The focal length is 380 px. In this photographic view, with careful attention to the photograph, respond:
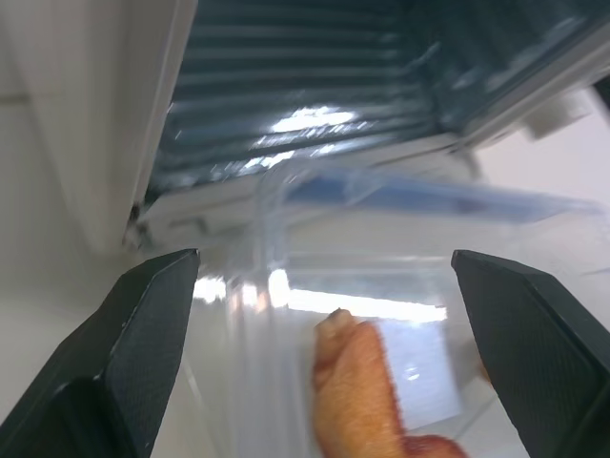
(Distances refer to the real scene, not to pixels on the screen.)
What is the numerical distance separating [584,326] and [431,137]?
0.646 feet

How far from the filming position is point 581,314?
6.5cm

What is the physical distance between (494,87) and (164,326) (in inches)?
10.31

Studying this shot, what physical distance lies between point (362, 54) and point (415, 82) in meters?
0.039

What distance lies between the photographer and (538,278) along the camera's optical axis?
0.242 feet

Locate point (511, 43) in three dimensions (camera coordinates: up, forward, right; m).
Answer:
(0.126, 0.250, 0.139)

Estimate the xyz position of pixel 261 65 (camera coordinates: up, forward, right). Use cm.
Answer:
(8.8, 19.9, -2.3)

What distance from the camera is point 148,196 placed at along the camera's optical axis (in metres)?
0.159

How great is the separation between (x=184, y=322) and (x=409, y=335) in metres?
0.145

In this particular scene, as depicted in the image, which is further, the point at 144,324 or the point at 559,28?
the point at 559,28

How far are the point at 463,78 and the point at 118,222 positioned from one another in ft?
0.762

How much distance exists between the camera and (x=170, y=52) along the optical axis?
0.077 meters

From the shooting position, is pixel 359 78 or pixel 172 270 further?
pixel 359 78

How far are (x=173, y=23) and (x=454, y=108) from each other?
0.223 metres

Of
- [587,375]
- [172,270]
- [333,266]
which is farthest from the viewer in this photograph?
[333,266]

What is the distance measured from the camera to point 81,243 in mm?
152

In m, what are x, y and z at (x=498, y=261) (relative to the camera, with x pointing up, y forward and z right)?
(-0.007, 0.086, 0.045)

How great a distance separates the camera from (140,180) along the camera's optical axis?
0.153 metres

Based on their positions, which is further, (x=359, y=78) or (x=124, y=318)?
(x=359, y=78)

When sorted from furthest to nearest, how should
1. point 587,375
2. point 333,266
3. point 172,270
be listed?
point 333,266
point 172,270
point 587,375

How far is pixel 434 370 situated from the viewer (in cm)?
20.1

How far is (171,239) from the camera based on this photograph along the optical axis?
0.527 feet

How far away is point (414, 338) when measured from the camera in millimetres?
203
